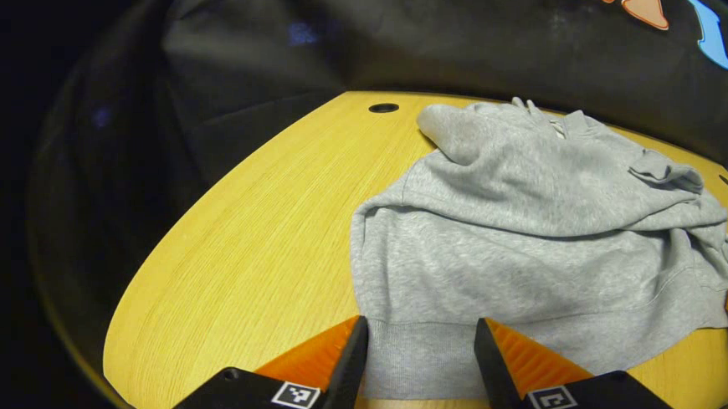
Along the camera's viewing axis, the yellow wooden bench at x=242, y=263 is 8.0 in out.
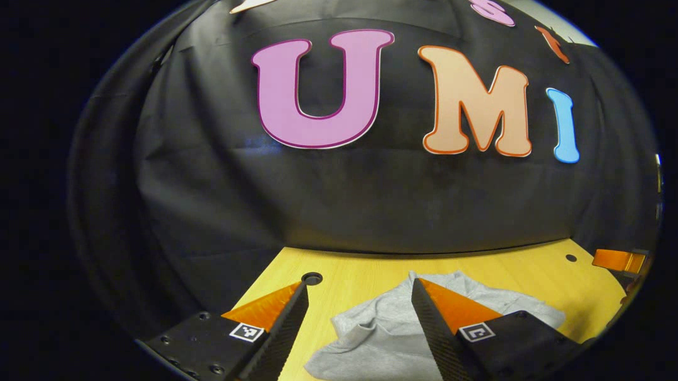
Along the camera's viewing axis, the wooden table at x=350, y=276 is 19.0 in out.
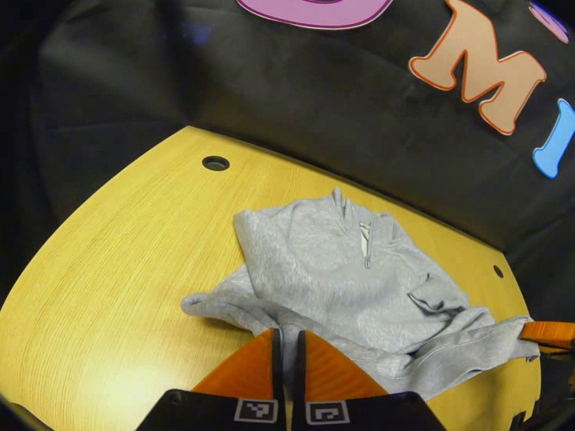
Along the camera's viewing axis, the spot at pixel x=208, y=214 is 14.5 in out.
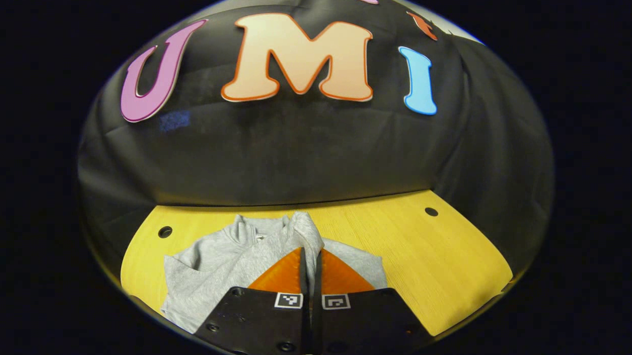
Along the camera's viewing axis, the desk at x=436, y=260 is 12.6 in out.
